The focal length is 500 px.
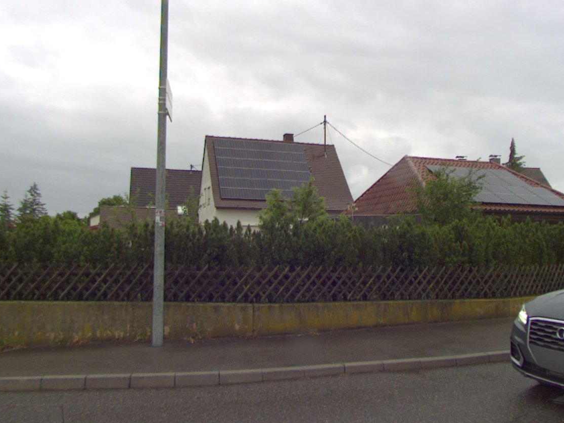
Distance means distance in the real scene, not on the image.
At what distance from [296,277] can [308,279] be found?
0.18m

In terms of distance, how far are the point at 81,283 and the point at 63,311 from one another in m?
0.48

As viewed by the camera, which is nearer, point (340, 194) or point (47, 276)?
point (47, 276)

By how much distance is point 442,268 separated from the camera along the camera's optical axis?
9.09 meters

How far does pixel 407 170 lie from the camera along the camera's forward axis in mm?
21756

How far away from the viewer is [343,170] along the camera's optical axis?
114 ft

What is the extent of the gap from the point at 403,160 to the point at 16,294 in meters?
18.2

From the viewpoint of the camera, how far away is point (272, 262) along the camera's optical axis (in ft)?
26.8

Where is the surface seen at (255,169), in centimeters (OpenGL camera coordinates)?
(-170, 260, -3255)

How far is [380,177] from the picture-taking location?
77.7 feet

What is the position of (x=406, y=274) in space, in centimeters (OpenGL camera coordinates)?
(217, -105, -882)

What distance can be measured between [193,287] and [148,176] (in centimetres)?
4643

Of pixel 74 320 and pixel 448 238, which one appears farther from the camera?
pixel 448 238

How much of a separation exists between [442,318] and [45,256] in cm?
681

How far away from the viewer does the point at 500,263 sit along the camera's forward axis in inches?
388

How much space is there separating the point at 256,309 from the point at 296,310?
663mm

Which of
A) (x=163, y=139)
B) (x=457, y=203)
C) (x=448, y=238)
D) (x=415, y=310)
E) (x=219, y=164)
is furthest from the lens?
(x=219, y=164)

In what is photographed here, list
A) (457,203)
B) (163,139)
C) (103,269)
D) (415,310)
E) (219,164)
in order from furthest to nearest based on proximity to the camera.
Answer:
(219,164) → (457,203) → (415,310) → (103,269) → (163,139)

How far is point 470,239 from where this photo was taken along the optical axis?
964cm

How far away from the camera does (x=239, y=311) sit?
25.0 ft

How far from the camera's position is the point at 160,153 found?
7.29 m

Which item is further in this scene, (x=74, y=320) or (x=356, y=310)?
(x=356, y=310)

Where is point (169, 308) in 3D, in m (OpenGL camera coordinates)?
(-1.74, -1.44, -7.63)
